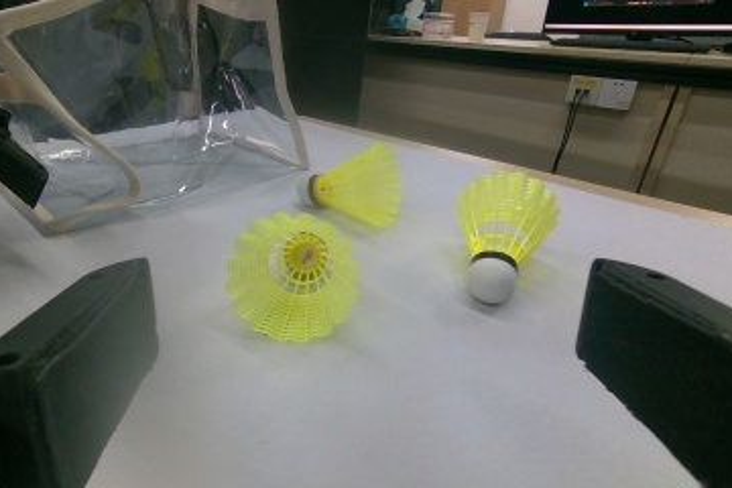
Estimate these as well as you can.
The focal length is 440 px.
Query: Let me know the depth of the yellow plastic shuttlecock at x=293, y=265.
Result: ~256 millimeters
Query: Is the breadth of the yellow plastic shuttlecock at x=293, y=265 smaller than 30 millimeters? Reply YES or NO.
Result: NO
